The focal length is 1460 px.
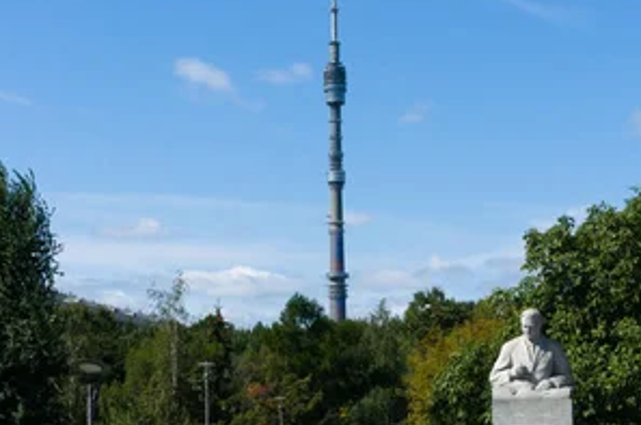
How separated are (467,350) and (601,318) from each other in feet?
16.2

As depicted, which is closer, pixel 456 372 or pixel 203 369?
pixel 456 372

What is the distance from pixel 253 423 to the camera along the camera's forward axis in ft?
234

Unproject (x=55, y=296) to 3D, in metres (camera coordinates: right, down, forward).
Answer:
(-7.67, 2.44, 42.78)

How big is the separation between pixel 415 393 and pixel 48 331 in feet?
108

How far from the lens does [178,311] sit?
73.4m

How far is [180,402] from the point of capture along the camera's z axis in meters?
68.9

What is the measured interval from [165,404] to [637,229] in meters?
24.0

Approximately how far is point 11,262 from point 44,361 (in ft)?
10.1

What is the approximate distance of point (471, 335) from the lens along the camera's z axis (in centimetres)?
7077

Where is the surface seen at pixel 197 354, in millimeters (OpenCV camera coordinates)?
(-6209, 7212, 74303)

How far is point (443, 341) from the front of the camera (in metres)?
74.3

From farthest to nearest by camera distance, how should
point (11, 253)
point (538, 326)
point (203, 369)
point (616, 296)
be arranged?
point (203, 369) > point (11, 253) > point (616, 296) > point (538, 326)

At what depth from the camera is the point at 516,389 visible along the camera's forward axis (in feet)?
84.5

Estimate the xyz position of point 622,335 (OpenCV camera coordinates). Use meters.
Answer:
(7.17, 2.92, 34.30)

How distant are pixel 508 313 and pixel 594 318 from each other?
3269mm

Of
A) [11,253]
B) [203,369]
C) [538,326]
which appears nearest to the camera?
[538,326]

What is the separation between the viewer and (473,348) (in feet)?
128

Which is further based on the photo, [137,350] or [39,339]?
[137,350]

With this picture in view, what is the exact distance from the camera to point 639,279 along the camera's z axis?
35.3m

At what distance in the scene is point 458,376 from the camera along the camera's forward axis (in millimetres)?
38067

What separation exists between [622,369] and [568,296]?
3.20 meters
